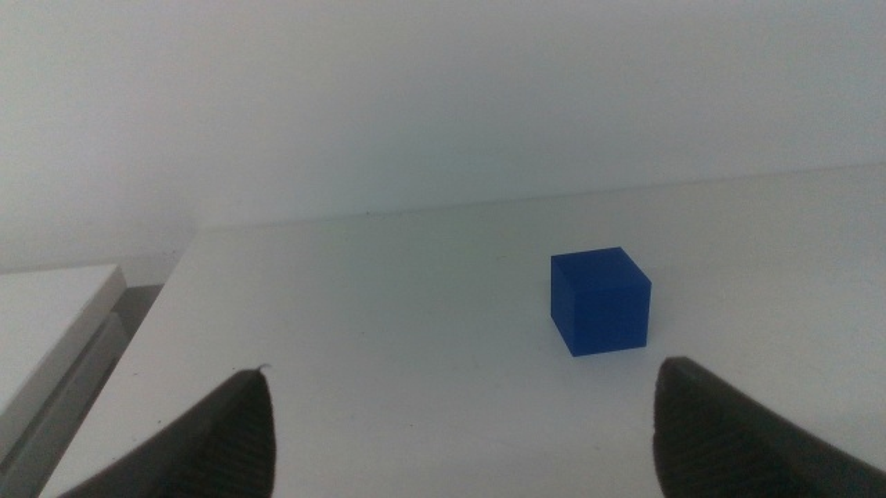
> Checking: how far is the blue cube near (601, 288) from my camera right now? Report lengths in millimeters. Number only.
387
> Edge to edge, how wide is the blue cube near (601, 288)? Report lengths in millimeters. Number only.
67
